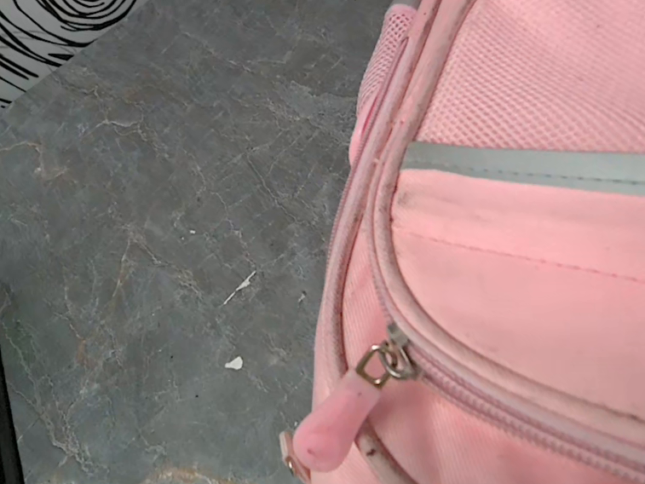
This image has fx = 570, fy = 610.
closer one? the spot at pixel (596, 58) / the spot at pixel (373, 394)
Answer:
The spot at pixel (373, 394) is nearer.
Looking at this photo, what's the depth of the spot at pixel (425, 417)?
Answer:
It's about 0.134 m away.
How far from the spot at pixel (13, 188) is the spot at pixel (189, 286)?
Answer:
0.213 m or so.
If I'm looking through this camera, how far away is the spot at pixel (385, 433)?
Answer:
About 0.143 m from the camera.
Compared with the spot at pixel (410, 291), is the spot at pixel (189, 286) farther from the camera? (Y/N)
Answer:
Y
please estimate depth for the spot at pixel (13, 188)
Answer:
It's about 0.469 m away.
